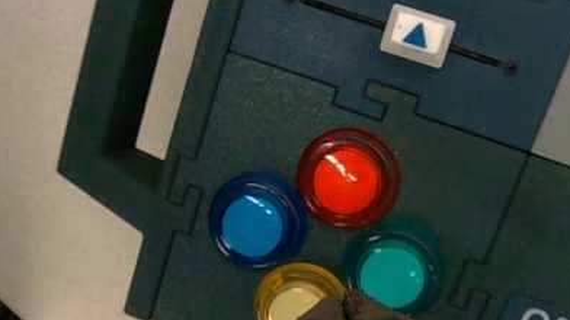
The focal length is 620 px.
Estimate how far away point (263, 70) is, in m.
0.198
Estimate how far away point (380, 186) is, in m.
0.194
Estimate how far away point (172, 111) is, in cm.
29.4
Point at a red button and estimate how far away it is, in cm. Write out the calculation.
Location: (349, 176)
Opposite edges: (296, 168), (399, 188)
Size in pixels = sqrt((399 - 296)^2 + (188 - 168)^2) = 105 px
Physical size: about 3.3 cm
Distance from the camera = focal length * physical size / size in pixels = 620 * 3.3 / 105 = 19.5 cm
